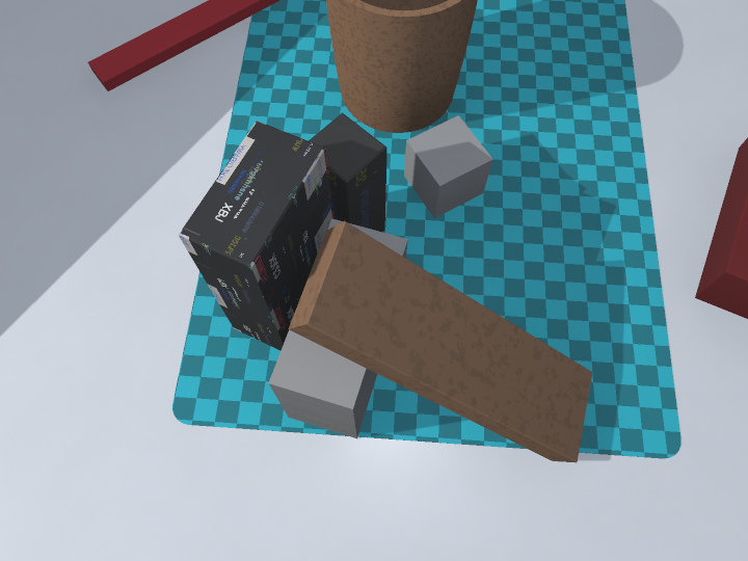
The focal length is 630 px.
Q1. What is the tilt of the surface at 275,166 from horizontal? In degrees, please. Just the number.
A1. 0

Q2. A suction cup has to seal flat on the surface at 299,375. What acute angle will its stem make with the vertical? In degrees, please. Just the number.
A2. 0

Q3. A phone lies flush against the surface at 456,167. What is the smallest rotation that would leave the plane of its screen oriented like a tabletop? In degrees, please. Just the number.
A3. 0

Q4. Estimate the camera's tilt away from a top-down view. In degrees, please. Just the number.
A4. 24

